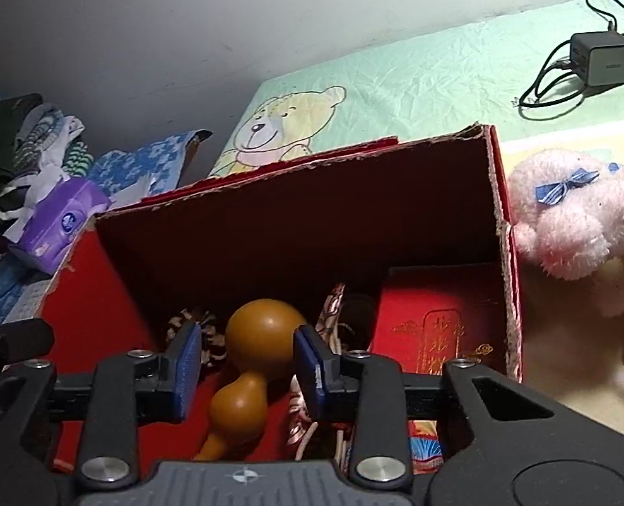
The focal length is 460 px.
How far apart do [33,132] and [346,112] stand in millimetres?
531

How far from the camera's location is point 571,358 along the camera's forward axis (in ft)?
0.83

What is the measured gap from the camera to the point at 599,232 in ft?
0.66

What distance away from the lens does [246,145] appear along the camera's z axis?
0.60 meters

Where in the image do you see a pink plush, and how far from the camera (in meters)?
(612, 237), 0.200 meters

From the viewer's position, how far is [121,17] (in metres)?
0.66

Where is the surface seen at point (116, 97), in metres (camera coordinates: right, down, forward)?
(-0.368, -0.294, 0.805)

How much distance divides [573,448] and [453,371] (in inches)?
1.28

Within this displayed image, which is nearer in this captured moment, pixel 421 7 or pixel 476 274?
pixel 476 274

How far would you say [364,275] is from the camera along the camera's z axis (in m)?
0.32

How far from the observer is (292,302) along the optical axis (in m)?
0.37

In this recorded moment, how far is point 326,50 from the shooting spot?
0.66 meters

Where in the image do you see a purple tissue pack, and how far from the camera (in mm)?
(60,231), 614 mm

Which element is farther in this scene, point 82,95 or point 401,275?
point 82,95

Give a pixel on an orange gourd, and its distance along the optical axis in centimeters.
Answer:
(255,351), 29.9 centimeters

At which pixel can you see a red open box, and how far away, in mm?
(500, 212), 183 mm

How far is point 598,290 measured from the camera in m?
0.25

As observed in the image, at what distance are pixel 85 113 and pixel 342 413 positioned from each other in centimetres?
93.7

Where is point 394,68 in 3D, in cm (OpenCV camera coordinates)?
(11.2, -23.6, 57.2)

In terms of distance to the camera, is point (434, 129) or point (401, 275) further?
point (434, 129)

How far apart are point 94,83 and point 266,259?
0.67 meters
